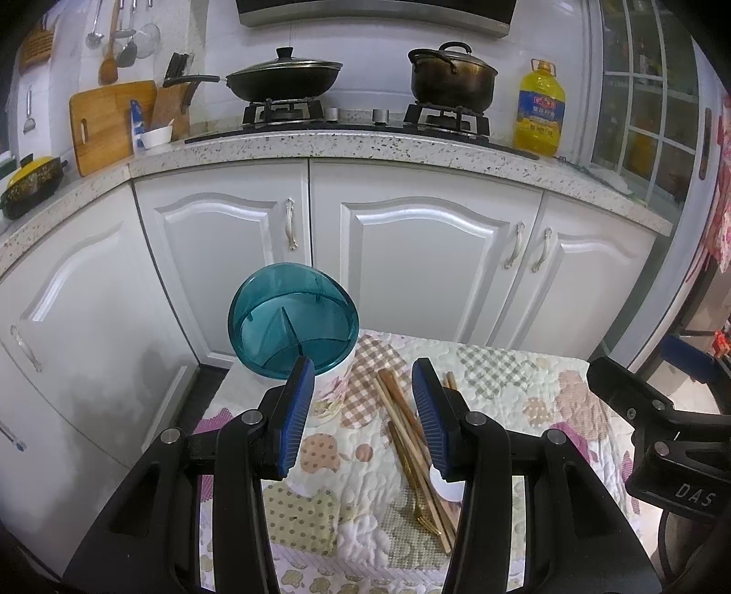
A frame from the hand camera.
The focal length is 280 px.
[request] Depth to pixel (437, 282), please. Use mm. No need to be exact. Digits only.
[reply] 577
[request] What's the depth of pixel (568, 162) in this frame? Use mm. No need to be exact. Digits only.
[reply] 684
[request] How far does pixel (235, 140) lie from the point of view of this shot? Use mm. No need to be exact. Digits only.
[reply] 395
